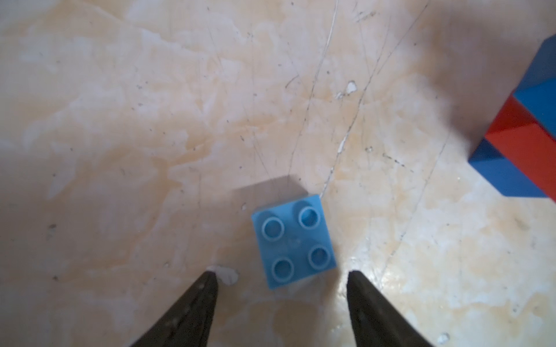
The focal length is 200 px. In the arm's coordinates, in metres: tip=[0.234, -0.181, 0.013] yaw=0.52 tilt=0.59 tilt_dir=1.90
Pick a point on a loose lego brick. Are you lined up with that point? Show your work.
Loose lego brick: pixel (293, 242)
Where the gripper would land: (281, 281)
Error right in the picture ~ 0.004 m
Error up in the picture ~ 0.021 m
Picture right, in the arm's axes = (cos(yaw), sin(yaw)) = (cos(0.52), sin(0.52)) = (0.868, 0.497)
Picture up, in the arm's axes = (-sin(yaw), cos(yaw)) = (-0.497, 0.868)
Move = error right * picture right + error up * picture up = 0.004 * (0.868, 0.497) + 0.021 * (-0.497, 0.868) = (-0.007, 0.020) m
Goal = tip + move = (0.234, -0.181) + (-0.007, 0.020) = (0.227, -0.161) m
Distance to move = sqrt((-0.007)**2 + 0.020**2) = 0.021 m
Lined up (within 0.02 m)? 0.021 >= 0.02, so no
